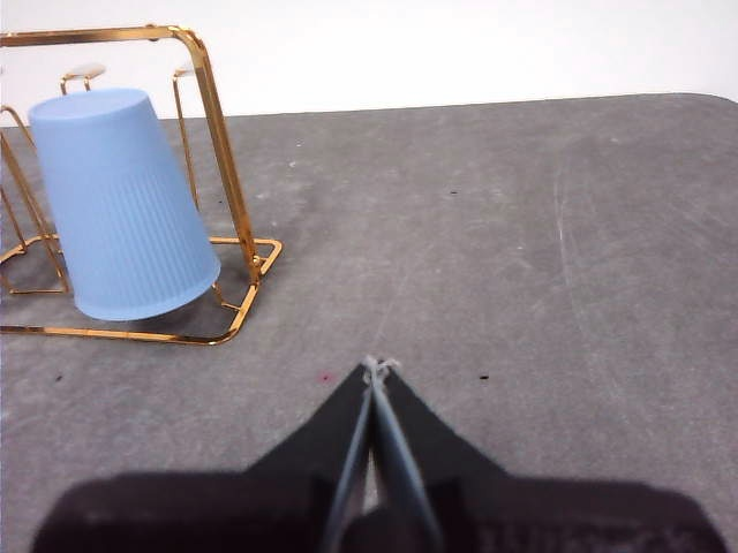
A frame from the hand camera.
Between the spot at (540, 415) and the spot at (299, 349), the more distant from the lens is the spot at (299, 349).
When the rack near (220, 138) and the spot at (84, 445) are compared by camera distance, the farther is the rack near (220, 138).
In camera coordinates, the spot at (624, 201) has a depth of 45.2 cm.
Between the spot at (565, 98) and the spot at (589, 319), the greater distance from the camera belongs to the spot at (565, 98).
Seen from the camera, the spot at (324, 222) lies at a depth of 45.2 cm.
